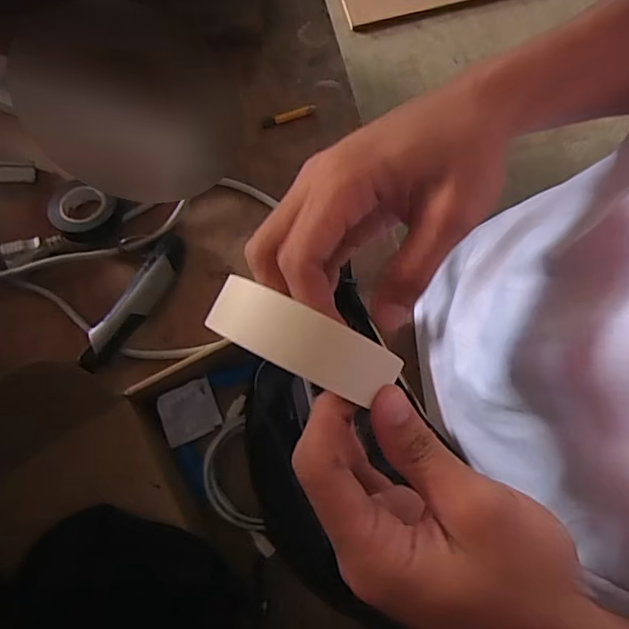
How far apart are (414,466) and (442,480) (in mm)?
12

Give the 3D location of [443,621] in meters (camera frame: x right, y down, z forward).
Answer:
(0.048, 0.114, 0.195)

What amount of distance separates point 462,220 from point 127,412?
0.996 feet

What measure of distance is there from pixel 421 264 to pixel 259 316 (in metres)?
0.08

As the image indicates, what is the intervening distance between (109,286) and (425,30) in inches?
56.62

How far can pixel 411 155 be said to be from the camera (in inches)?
8.88

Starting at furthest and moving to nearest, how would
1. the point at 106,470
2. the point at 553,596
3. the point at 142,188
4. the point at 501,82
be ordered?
the point at 142,188
the point at 106,470
the point at 501,82
the point at 553,596

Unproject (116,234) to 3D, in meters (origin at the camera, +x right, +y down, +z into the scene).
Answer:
(-0.197, -0.079, 0.520)

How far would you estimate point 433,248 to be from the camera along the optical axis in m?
0.23

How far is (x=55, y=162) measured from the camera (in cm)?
58.0

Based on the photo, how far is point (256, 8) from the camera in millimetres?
553

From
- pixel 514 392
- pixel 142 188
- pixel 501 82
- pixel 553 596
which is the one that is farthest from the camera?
pixel 142 188

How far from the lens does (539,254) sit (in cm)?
32.4

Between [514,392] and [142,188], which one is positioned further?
[142,188]

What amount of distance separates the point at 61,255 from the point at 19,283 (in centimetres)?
5.1

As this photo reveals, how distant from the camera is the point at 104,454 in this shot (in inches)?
16.22

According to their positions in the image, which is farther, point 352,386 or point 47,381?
point 47,381

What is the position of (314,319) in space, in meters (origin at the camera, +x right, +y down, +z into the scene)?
(0.000, 0.002, 0.200)

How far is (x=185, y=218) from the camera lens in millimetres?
523

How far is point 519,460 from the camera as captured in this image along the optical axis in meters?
0.33

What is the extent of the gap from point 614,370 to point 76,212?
1.589 ft

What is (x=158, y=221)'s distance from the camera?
52.1 cm

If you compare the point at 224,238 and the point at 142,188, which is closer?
the point at 224,238
